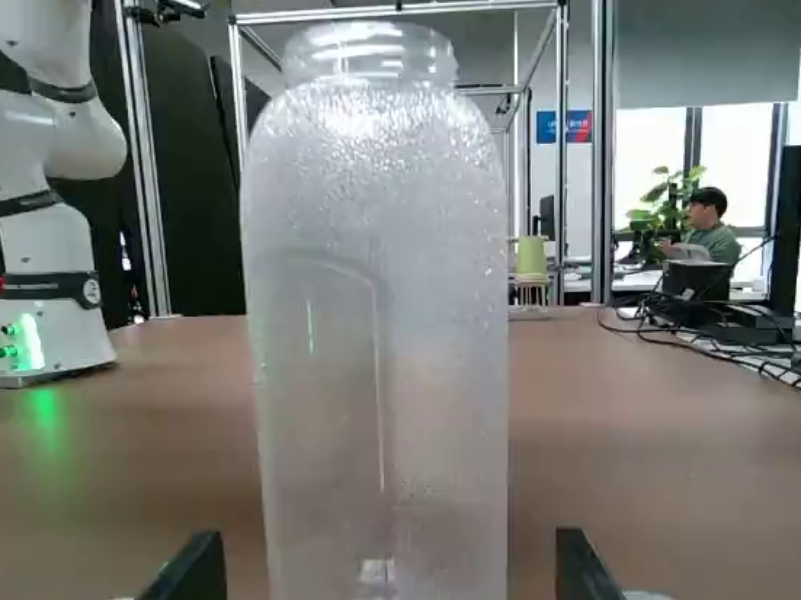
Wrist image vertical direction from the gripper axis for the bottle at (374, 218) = Up
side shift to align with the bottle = 0.2 inches left
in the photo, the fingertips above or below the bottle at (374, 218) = Below
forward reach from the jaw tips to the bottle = 0.4 inches
